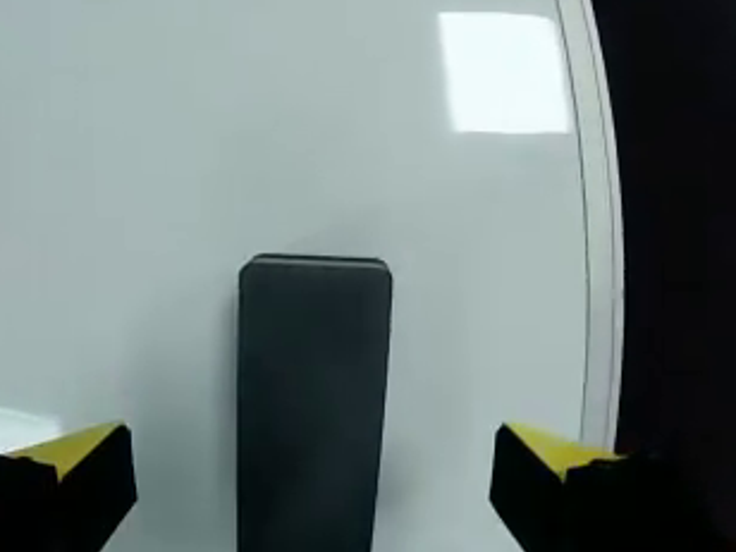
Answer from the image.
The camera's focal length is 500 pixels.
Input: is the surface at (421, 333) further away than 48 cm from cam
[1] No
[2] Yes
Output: [1]
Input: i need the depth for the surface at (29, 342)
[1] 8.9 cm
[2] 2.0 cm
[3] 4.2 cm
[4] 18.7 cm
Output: [4]
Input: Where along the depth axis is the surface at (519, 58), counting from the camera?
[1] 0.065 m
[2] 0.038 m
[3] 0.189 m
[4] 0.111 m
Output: [3]
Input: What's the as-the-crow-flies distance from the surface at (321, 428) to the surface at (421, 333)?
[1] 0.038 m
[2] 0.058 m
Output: [2]
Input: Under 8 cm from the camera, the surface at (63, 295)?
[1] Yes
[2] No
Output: [2]
